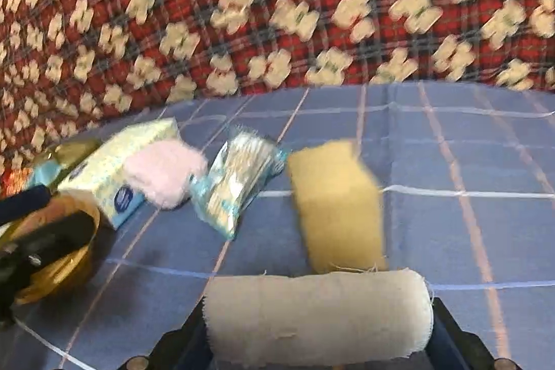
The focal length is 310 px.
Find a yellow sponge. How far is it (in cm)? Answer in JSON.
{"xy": [336, 194], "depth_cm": 14.7}
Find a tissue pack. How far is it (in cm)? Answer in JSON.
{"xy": [99, 176], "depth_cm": 23.1}
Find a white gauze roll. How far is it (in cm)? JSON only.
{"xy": [334, 318], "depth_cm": 9.5}
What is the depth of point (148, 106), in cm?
52.2
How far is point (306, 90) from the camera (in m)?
0.468
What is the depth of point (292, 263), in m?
0.201
